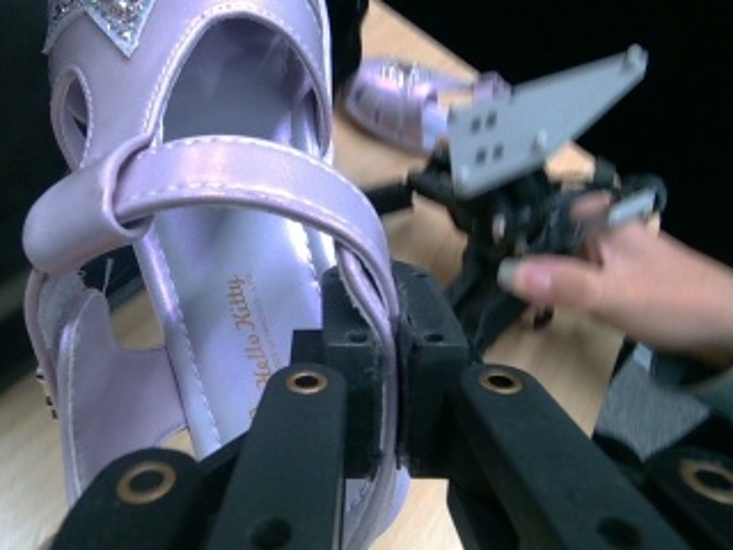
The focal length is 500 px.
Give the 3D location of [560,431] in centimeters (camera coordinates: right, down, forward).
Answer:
(2.4, 1.9, 6.3)

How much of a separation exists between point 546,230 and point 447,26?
71.5cm

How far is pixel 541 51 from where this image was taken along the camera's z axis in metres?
0.789

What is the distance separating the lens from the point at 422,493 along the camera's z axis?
0.265 m

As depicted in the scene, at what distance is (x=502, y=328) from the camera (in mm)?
271

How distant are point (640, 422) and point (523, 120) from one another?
1072 millimetres

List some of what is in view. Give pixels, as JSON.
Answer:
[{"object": "sandal", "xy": [205, 241]}]

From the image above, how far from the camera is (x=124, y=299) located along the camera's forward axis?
0.819 ft

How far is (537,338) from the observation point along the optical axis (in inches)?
13.72

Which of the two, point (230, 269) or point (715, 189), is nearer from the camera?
point (230, 269)

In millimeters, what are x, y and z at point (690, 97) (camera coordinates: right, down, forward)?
(425, -234, 691)

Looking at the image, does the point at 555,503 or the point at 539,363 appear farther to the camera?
the point at 539,363

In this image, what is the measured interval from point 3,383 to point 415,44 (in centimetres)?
46.8

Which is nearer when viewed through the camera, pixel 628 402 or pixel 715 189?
pixel 715 189

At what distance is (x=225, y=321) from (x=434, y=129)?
0.993ft

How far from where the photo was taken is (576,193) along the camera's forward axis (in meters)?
0.264

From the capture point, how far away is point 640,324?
0.880ft

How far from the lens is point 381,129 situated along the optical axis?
0.403m
